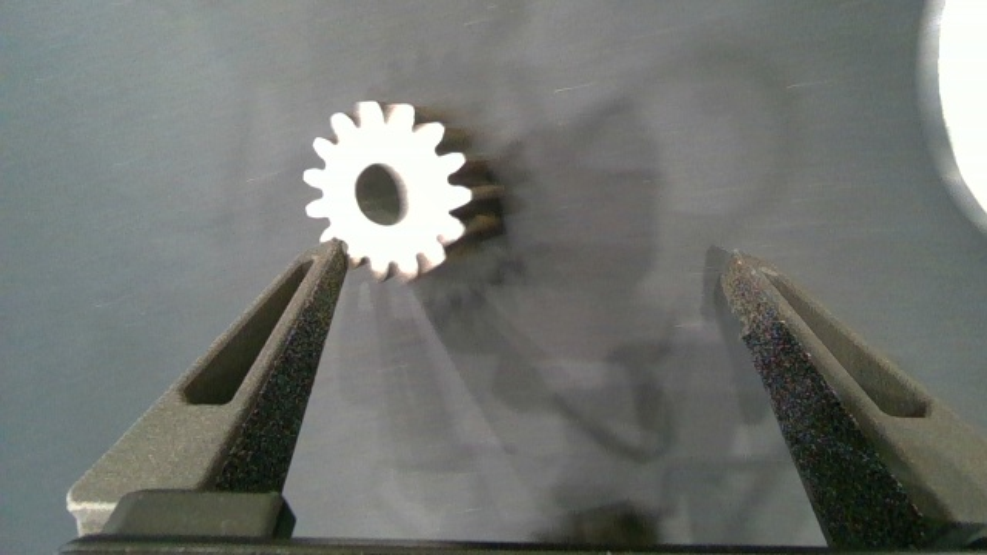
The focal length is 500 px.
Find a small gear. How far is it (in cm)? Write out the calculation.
Pixel: (392, 144)
Edges: (318, 137), (457, 238)
Size in the image = sqrt((457 - 318)^2 + (238 - 137)^2) = 172 px
True size ≈ 4.1 cm
Distance = focal length * true size / size in the image = 500 * 4.1 / 172 = 11.9 cm
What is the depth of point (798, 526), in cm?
14.8
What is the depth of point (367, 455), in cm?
15.5
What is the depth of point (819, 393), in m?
0.09
